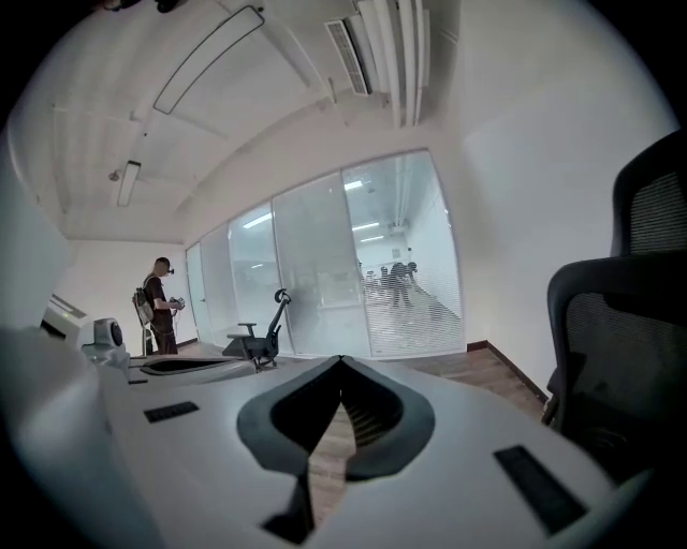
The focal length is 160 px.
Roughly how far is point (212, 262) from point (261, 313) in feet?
5.536

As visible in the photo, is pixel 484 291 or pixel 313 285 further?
pixel 313 285

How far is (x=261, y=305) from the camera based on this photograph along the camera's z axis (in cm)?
232.9

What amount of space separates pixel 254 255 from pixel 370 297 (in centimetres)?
185.4

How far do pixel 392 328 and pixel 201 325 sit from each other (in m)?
4.276

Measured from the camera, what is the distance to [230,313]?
2617 millimetres

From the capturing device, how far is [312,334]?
2067mm

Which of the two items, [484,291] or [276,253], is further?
[276,253]

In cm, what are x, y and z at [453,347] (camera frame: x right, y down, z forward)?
(123.8, 82.1, 152.5)

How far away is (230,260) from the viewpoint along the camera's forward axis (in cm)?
254.2

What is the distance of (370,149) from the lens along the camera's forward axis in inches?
66.31

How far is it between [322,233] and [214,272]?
2507mm

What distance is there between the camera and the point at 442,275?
1.552 meters

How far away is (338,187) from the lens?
1860 millimetres

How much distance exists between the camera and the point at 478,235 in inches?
54.24

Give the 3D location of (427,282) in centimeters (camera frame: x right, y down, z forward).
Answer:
(89.7, 8.0, 160.6)

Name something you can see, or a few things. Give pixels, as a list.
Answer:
- chair (632, 353)

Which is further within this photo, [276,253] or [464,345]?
[276,253]
